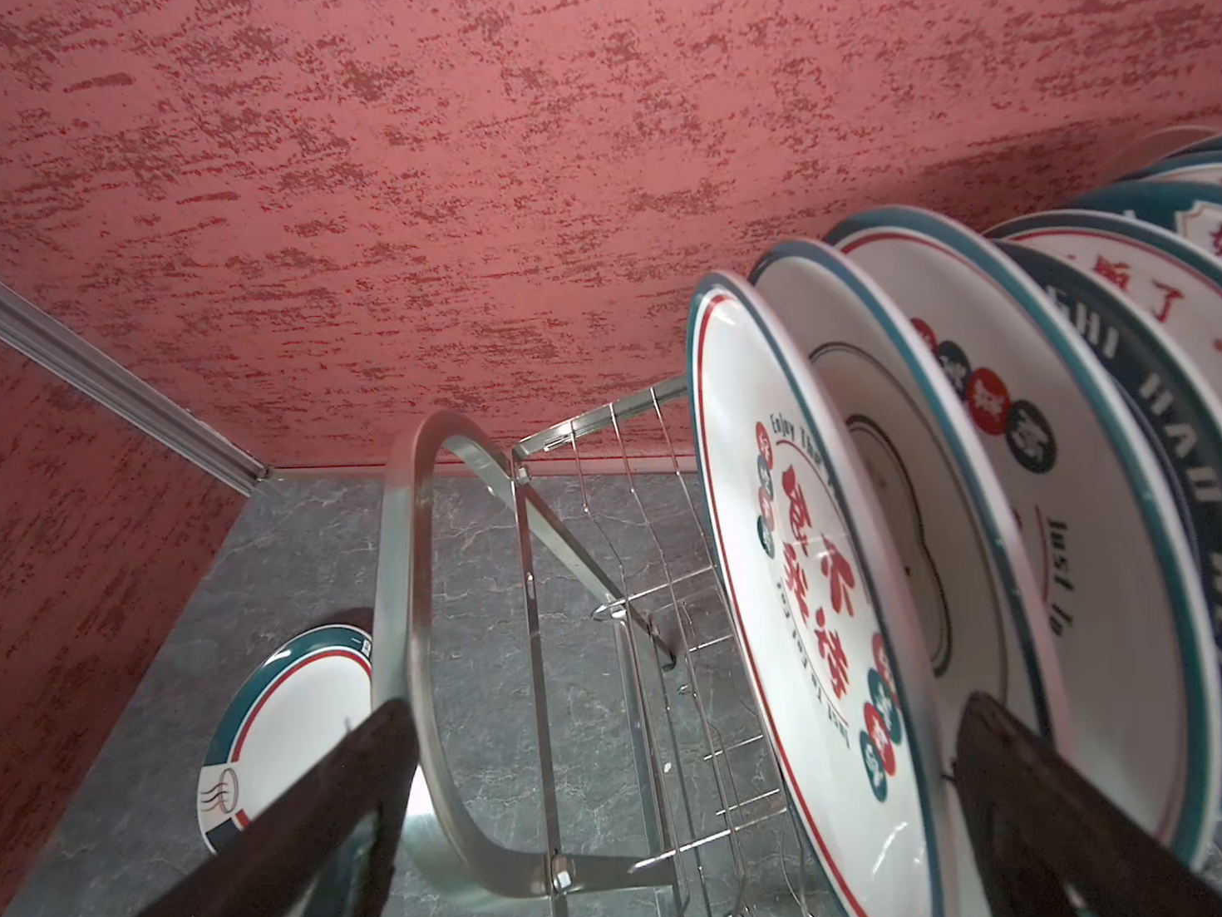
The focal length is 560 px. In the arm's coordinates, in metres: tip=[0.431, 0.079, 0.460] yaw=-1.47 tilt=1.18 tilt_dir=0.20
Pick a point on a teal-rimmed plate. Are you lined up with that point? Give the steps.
Teal-rimmed plate: at (1210, 472)
Where the gripper would land if lowered vertically: (814, 887)
Gap right in the image ≈ 0.115 m
Gap up in the image ≈ 0.050 m
Image right, in the arm's axes = (cos(yaw), sin(yaw)) = (cos(-1.47), sin(-1.47)) = (0.101, -0.995)
Image up, in the arm's axes = (-sin(yaw), cos(yaw)) = (0.995, 0.101)
Move = gap right × image right + gap up × image up = 0.115 × (0.101, -0.995) + 0.050 × (0.995, 0.101) = (0.061, -0.109) m
Goal = tip + move = (0.431, 0.079) + (0.061, -0.109) = (0.492, -0.030) m
Distance to move = √(0.061² + (-0.109)²) = 0.125 m
Lined up (within 0.02 m)? 0.125 ≥ 0.02, so no
